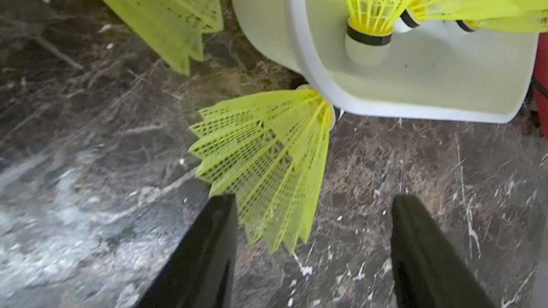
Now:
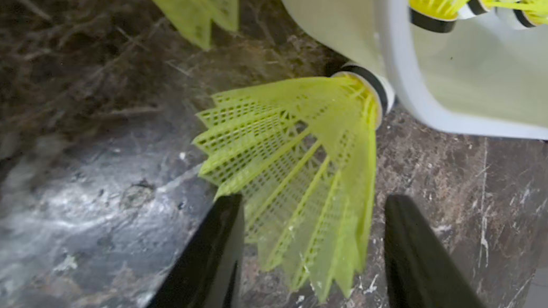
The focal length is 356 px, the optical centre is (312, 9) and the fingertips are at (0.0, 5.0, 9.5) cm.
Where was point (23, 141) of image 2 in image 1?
[68, 155]
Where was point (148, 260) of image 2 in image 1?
[161, 246]
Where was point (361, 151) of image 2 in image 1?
[319, 145]
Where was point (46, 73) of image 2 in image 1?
[82, 106]
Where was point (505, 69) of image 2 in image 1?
[453, 68]
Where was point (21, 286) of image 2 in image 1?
[72, 264]
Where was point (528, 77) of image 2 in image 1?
[475, 73]
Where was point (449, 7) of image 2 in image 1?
[383, 25]
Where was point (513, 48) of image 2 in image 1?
[461, 51]
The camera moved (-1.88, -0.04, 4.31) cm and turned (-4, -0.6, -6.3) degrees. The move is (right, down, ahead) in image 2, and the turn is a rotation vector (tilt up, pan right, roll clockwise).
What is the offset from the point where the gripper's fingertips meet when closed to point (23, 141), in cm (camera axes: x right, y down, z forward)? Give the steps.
Same point in image 1: (68, 155)
Lens distortion: small
With the camera's turn undone = (68, 155) rotated by (4, 0.6, 6.3) degrees = (66, 100)
Shift in x = 66 - 23 = 43 px
Pixels from centre = 66 - 312 = -246 px
Depth = (focal length · move right - pixels from centre · move ahead) / shift = (356 · (-1.88) - (-246) · 4.31) / 43 = (-669.28 - (-1060.26)) / 43 = 390.98 / 43 = 9.1 cm
Right of the camera ≈ -7.4 cm
Down from the camera ≈ 3.2 cm
From the fingertips = (right, down, depth) - fingertips = (-7.4, 3.2, 9.1) - (0.0, 5.0, 9.5) = (-7.4, -1.8, -0.4) cm
Between the fingers? no
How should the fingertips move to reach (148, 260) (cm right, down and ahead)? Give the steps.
Same point in image 1: (161, 246)
Lens distortion: small
With the camera's turn undone = (161, 246) rotated by (4, 0.6, 6.3) degrees = (149, 194)
Shift in y = 194 - 260 = -66 px
Pixels from centre = 194 - 9 = 185 px
Depth = (focal length · move down - pixels from centre · move ahead) / shift = (356 · (-0.04) - 185 · 4.31) / (-66) = (-14.24 - 797.35) / (-66) = -811.59 / (-66) = 12.3 cm
Right of the camera ≈ -5.7 cm
Down from the camera ≈ 8.1 cm
From the fingertips = (right, down, depth) - fingertips = (-5.7, 8.1, 12.3) - (0.0, 5.0, 9.5) = (-5.7, 3.1, 2.8) cm
Between the fingers? no
